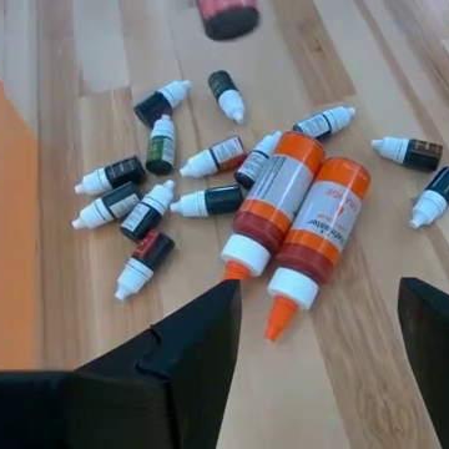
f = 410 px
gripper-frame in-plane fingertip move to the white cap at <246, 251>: left by 3.4 centimeters, then down by 3.8 centimeters
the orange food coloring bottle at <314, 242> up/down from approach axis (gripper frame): down by 3.1 centimeters
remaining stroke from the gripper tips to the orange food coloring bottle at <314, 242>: 11.9 centimeters
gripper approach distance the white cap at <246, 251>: 12.2 centimeters
